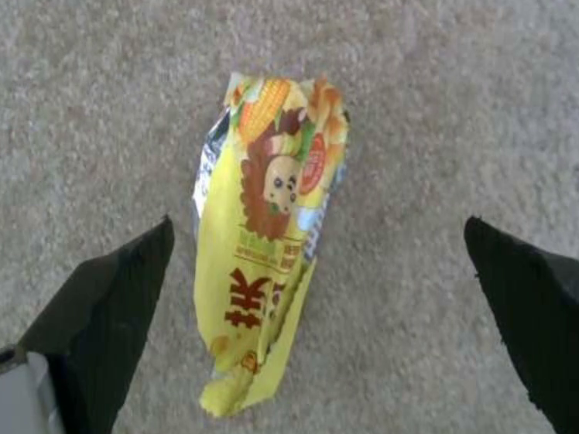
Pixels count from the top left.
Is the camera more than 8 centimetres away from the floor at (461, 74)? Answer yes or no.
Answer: Yes
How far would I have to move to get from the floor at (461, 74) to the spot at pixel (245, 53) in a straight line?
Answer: 11 centimetres
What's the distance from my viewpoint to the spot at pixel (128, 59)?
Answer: 19 centimetres
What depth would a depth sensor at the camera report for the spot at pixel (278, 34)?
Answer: 19 centimetres
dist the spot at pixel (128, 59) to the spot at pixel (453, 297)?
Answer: 18 centimetres
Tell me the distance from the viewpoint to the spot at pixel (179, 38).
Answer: 19 centimetres
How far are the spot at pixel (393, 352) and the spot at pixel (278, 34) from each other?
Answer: 13 centimetres
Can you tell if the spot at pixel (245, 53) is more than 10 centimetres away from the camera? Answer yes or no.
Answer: Yes
